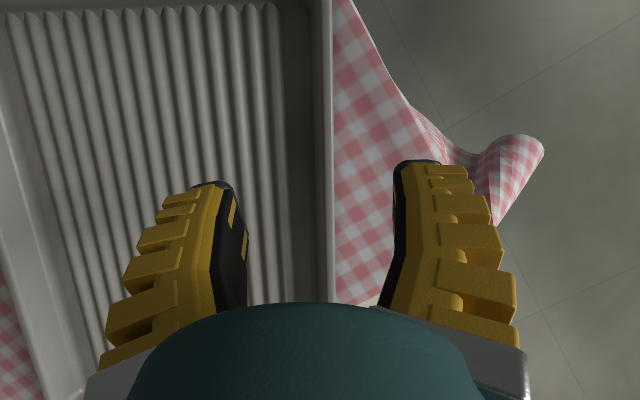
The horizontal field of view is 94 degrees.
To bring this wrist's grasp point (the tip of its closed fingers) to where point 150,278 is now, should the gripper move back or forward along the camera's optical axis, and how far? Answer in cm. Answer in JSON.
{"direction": "back", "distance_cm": 3.9}

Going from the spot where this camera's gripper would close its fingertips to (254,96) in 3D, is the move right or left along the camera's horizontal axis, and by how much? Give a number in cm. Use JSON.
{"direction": "left", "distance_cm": 5.3}

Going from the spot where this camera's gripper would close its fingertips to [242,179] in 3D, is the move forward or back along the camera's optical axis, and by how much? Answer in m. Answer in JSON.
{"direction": "forward", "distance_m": 0.147}

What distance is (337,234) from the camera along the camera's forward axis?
0.928 feet

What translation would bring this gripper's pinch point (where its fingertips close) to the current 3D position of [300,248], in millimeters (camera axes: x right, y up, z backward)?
(-17, -40, -167)

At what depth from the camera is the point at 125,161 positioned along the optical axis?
0.268 m

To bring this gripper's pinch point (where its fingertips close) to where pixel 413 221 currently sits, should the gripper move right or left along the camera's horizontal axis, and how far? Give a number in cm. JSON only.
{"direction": "right", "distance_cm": 2.8}

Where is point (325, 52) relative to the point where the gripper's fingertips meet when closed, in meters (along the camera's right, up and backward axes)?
(0.006, 0.113, -0.097)

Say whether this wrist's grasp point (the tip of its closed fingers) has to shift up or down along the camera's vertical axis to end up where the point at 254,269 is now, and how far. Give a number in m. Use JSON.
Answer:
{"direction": "down", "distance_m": 0.061}

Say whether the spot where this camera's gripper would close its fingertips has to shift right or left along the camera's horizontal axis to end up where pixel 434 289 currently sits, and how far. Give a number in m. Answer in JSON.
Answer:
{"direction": "right", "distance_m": 0.027}

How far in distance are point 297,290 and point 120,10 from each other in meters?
0.283

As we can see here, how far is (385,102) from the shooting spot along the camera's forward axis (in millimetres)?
246

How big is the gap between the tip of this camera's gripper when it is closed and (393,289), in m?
0.055

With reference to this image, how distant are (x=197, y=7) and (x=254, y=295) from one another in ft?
0.839

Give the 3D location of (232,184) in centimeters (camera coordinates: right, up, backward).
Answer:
(-7.9, 1.4, -27.0)

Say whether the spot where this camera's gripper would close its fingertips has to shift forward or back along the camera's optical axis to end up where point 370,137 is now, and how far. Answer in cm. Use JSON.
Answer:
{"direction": "forward", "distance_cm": 14.0}

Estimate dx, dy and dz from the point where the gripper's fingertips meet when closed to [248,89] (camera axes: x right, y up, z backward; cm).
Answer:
(-5.8, 9.9, -13.0)

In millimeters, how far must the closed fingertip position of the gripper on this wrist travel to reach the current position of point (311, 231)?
164

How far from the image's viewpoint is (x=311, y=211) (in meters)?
0.275

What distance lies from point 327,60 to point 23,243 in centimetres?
32.3
